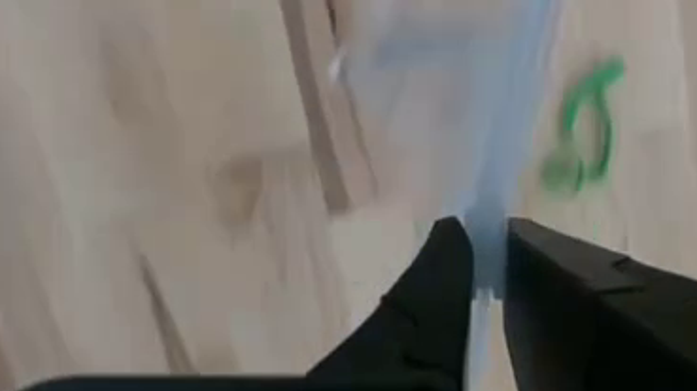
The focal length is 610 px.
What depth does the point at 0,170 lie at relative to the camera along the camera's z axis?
0.717ft

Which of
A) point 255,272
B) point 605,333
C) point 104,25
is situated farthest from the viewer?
point 255,272

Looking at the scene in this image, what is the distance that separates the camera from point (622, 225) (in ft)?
0.895

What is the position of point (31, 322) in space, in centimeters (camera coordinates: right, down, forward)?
(-11.0, 4.4, 23.0)

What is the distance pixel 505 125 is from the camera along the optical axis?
0.252m

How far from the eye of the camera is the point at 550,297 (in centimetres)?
7.3

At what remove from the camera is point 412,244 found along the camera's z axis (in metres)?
0.254

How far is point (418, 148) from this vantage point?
0.246m

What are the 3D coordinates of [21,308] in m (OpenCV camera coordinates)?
(-0.112, 0.039, 0.229)

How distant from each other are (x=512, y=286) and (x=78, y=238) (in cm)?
18.3

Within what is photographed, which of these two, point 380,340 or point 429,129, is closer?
point 380,340

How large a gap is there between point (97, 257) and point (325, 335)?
0.296 feet

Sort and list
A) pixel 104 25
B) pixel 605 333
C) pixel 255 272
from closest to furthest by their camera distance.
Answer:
pixel 605 333 → pixel 104 25 → pixel 255 272

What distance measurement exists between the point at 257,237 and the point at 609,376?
19.3cm

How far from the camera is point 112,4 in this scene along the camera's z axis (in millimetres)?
214

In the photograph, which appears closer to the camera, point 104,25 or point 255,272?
point 104,25

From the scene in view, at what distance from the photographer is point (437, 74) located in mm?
241

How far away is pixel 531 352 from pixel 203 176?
0.562 ft

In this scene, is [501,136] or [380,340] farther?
[501,136]

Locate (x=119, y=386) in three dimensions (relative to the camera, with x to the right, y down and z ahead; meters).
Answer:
(-0.013, 0.011, 0.037)

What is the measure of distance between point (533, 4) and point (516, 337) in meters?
0.192

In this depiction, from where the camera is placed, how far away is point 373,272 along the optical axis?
0.252 m

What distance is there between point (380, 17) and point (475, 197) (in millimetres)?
84
